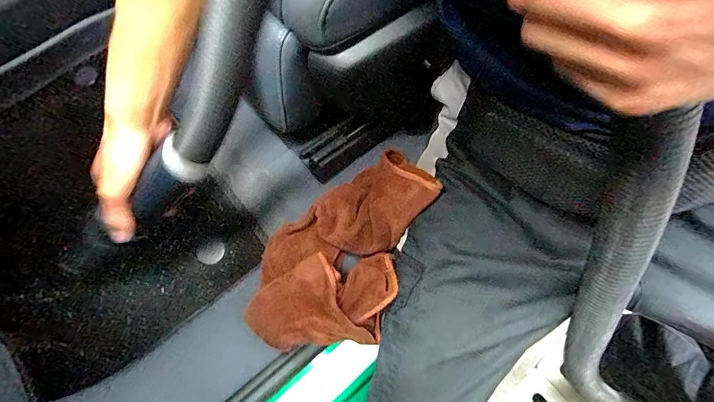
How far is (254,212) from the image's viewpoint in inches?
21.20

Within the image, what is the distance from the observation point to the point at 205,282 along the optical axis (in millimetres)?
507

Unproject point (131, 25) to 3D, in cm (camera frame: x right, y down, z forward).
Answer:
(-19.3, -15.0, 31.7)

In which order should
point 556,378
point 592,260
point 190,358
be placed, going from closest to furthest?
point 592,260
point 190,358
point 556,378

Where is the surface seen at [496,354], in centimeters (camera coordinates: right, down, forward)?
(14.1, 15.5, 37.4)

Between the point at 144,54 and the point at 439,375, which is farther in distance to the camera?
the point at 439,375

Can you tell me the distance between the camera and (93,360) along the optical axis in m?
0.47

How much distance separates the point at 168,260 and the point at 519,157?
1.563 feet

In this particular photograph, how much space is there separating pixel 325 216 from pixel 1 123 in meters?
0.61

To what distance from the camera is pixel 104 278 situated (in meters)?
0.51

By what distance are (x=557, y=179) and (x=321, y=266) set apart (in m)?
0.24

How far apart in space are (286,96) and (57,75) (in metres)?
0.49

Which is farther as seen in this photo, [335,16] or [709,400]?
[709,400]

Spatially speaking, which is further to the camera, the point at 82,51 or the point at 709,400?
the point at 82,51

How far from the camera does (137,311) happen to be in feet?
1.63

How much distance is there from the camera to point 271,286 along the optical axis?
39.2 cm

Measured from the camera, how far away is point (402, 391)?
0.37 metres

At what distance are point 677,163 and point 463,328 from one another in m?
0.23

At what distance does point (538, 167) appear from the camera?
1.110ft

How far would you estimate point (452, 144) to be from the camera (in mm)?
406

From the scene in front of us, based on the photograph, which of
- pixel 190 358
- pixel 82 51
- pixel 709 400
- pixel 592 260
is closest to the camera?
pixel 592 260

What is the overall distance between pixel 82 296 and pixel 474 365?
1.666 feet

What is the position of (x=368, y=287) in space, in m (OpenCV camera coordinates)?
(0.012, 0.096, 0.409)
